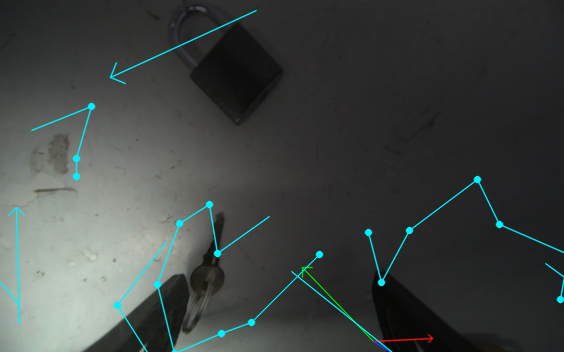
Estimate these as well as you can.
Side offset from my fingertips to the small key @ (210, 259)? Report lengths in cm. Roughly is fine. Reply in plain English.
It's 3 centimetres to the left.
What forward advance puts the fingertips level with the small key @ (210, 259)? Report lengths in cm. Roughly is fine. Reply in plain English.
Roughly 1 centimetre ahead of the tips.
